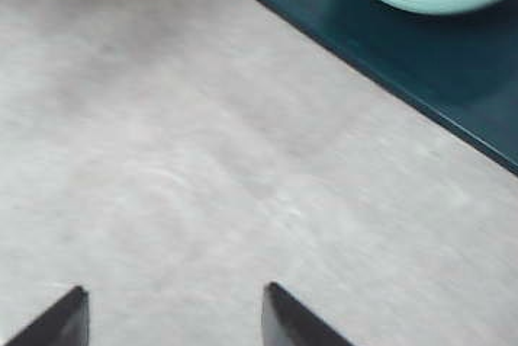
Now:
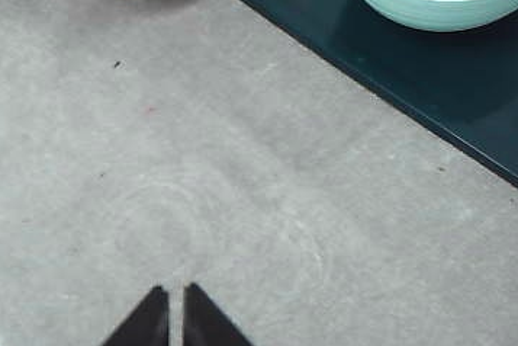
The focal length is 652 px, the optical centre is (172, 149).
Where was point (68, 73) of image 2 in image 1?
[58, 58]
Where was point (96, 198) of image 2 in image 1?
[88, 186]
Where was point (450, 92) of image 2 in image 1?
[445, 75]
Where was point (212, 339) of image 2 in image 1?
on the gripper
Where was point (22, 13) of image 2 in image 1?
out of view
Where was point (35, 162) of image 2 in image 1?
[25, 149]
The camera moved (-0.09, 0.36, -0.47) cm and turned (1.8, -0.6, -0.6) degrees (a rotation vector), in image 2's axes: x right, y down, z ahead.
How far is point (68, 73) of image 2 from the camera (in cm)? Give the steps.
Match in image 1: (58, 58)
Lens distortion: small
Corrected for the turn = (58, 58) rotated by (-1.8, 0.6, 0.6) degrees = (66, 78)
Parallax in y = 78 - 73 = 5 px, too small to triangulate
Depth ≈ 41.7 cm
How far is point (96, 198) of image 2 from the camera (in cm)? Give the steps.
Match in image 1: (88, 186)
Lens distortion: small
Corrected for the turn = (88, 186) rotated by (-1.8, 0.6, 0.6) degrees = (94, 206)
Parallax in y = 206 - 198 = 8 px, too small to triangulate
Depth ≈ 36.8 cm
